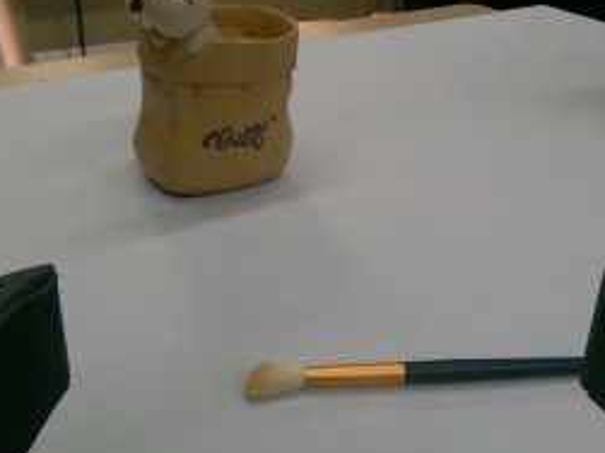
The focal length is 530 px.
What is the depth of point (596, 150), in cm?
34.1
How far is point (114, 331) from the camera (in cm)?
19.8
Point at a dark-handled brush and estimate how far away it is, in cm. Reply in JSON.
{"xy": [410, 374], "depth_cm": 18.3}
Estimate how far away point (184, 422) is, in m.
0.17
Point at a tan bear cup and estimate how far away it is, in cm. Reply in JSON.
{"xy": [213, 99], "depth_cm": 23.9}
